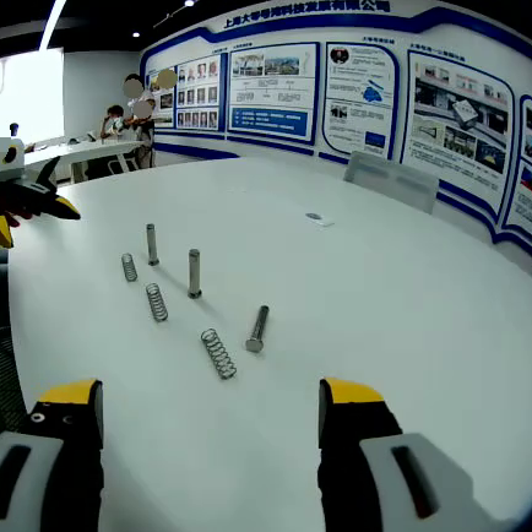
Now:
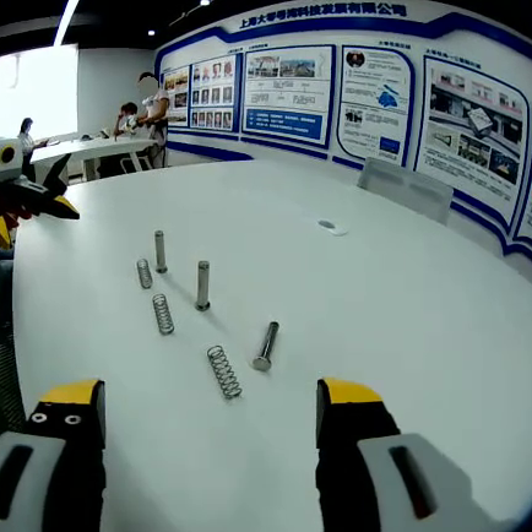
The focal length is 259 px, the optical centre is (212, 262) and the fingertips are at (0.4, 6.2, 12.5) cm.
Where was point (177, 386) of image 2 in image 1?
[172, 370]
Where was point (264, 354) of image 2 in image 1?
[255, 336]
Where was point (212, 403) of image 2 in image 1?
[207, 385]
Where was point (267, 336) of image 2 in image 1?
[258, 319]
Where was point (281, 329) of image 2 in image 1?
[271, 313]
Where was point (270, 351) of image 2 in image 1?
[261, 332]
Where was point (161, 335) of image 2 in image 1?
[155, 322]
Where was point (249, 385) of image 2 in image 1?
[243, 366]
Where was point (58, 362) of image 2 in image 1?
[56, 361]
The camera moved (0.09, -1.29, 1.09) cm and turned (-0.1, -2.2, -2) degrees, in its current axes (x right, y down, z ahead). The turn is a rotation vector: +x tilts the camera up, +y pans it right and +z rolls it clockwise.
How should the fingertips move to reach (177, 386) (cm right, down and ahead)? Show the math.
In image 1: (172, 370)
Lens distortion: too large to triangulate
Estimated depth ≈ 20.2 cm
Right of the camera ≈ -3.0 cm
Down from the camera ≈ 10.7 cm
From the fingertips = (right, down, depth) - fingertips = (-3.0, 10.7, 20.2) - (0.4, 6.2, 12.5) = (-3.4, 4.5, 7.7) cm
Would the fingertips close on that exact spot? no
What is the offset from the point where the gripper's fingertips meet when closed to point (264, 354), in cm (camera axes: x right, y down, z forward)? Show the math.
In image 1: (255, 336)
Lens distortion: too large to triangulate
Estimated depth ≈ 22.7 cm
Right of the camera ≈ 4.8 cm
Down from the camera ≈ 8.6 cm
From the fingertips = (right, down, depth) - fingertips = (4.8, 8.6, 22.7) - (0.4, 6.2, 12.5) = (4.4, 2.4, 10.2) cm
Would the fingertips close on that exact spot? no
